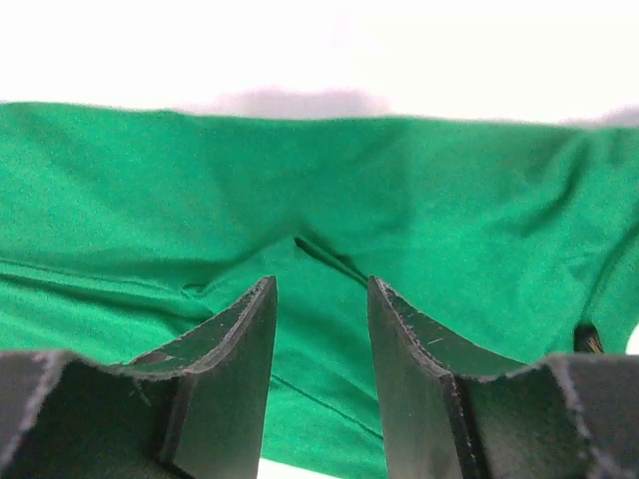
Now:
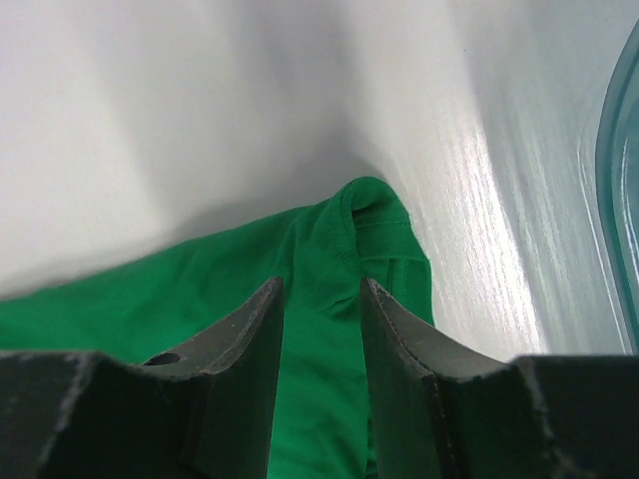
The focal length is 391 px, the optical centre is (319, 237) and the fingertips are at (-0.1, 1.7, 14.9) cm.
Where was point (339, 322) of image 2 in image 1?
[570, 278]
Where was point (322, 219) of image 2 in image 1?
[636, 144]
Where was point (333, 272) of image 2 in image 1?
[608, 216]
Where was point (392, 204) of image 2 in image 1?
out of view
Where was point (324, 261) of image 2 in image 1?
[614, 199]
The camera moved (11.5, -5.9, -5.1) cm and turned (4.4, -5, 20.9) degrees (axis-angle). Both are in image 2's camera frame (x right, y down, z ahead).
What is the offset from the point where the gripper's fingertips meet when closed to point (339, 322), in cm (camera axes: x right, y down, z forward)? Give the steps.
Same point in image 1: (570, 278)
Lens distortion: small
Corrected for the turn = (570, 278) rotated by (-4.4, 5, -20.9) degrees = (625, 206)
Shift in x = 625 - 339 = 286 px
Pixels from centre = 625 - 319 = 306 px
Depth = (focal length * move right - pixels from centre * move ahead) / shift = (391 * 11.5 - 306 * (-5.1)) / 286 = (4496.5 - (-1560.6)) / 286 = 6057.1 / 286 = 21.2 cm
Right of the camera = (x - centre x) * depth / focal length = (339 - 319) * 21.2 / 391 = 1.1 cm
Down from the camera = (y - centre y) * depth / focal length = (322 - 237) * 21.2 / 391 = 4.6 cm
Offset = (right, down, depth) - fingertips = (1.1, 4.6, 21.2) - (-0.1, 1.7, 14.9) = (1.2, 2.9, 6.3) cm
Is that point where the fingertips would close? no
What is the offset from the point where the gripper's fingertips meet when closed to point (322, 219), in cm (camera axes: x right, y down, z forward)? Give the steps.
Same point in image 1: (636, 144)
Lens distortion: small
Corrected for the turn = (636, 144) rotated by (-4.4, 5, -20.9) degrees = (633, 52)
Shift in x = 633 - 322 = 311 px
Pixels from centre = 633 - 319 = 314 px
Depth = (focal length * move right - pixels from centre * move ahead) / shift = (391 * 11.5 - 314 * (-5.1)) / 311 = (4496.5 - (-1601.4)) / 311 = 6097.9 / 311 = 19.6 cm
Right of the camera = (x - centre x) * depth / focal length = (322 - 319) * 19.6 / 391 = 0.2 cm
Down from the camera = (y - centre y) * depth / focal length = (219 - 237) * 19.6 / 391 = -0.9 cm
Offset = (right, down, depth) - fingertips = (0.2, -0.9, 19.6) - (-0.1, 1.7, 14.9) = (0.3, -2.6, 4.7) cm
Is that point where the fingertips would close? no
